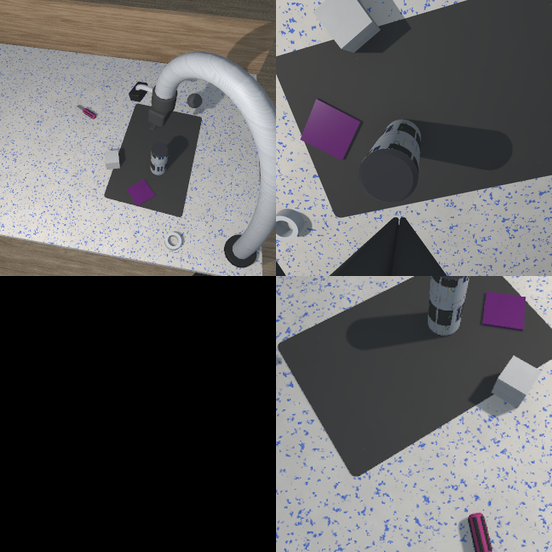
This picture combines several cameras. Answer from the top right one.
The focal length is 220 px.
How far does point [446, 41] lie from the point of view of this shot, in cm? 27.9 cm or so.
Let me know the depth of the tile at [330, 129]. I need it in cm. 31.5 cm, roughly.
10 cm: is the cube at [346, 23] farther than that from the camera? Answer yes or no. yes
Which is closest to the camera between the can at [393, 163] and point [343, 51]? The can at [393, 163] is closer.
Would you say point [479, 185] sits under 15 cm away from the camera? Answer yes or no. no
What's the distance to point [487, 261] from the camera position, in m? 0.374 m.
